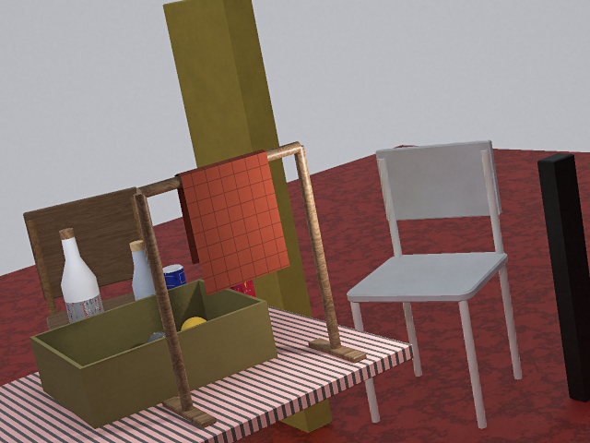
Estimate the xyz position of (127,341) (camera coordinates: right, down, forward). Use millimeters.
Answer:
(-361, 259, 2315)

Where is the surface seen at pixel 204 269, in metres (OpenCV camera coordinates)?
(-0.164, 0.087, 1.936)

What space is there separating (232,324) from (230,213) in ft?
0.874

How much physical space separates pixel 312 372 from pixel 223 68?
158.0 centimetres

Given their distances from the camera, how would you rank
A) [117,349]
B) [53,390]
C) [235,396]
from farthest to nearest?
[117,349] → [53,390] → [235,396]

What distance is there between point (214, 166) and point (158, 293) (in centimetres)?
24.8

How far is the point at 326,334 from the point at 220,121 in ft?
4.664

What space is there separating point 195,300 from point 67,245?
0.310 metres

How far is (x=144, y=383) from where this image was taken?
2.024m

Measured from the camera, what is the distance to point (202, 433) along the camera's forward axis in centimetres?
187.5

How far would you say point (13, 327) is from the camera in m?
5.572

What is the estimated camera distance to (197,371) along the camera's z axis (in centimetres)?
208.0

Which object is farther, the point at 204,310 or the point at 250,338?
the point at 204,310

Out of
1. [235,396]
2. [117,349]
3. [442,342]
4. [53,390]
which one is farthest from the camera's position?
[442,342]

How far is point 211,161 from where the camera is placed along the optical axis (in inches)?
143.40

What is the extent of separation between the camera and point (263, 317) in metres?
2.144

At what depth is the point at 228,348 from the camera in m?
2.110

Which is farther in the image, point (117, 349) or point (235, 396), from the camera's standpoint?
point (117, 349)

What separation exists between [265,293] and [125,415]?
161.1 cm

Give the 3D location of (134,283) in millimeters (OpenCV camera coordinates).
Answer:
(-355, 137, 2371)

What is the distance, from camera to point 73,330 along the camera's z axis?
7.377 feet

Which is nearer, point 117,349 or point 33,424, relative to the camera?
point 33,424

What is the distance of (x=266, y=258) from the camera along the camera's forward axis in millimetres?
2004
